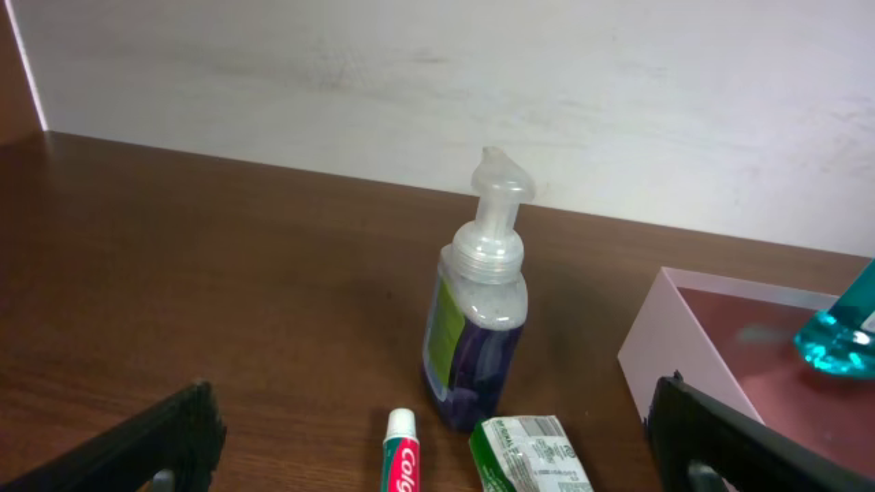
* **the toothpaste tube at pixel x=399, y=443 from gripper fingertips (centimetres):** 17
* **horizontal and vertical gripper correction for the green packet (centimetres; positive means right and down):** 5, 14
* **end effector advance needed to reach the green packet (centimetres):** 9
